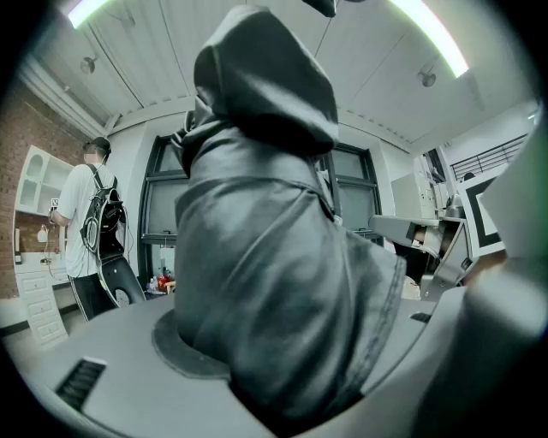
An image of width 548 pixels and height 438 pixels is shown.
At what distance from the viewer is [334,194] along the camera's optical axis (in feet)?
5.237

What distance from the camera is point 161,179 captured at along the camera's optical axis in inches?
52.22

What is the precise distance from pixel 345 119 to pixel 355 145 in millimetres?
585

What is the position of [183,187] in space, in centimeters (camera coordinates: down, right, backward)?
(-39.5, -110.5, -140.7)

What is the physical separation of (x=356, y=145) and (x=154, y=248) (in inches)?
139.83

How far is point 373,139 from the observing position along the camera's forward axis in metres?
1.606

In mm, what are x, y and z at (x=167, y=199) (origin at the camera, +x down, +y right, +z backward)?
(-249, -1324, -1363)

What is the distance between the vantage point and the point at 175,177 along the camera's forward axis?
135.6cm

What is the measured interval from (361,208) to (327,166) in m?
0.805

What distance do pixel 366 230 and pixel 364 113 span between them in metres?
1.794

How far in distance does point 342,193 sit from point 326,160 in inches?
21.37

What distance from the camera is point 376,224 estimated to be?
0.425 ft

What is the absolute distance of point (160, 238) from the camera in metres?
1.273

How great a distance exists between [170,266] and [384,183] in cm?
342.9

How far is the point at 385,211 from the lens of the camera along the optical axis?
5.242 feet

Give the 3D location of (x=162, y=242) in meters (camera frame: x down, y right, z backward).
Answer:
(0.281, -1.328, -1.274)

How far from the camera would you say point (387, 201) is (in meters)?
1.574

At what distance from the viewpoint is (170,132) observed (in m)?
1.369
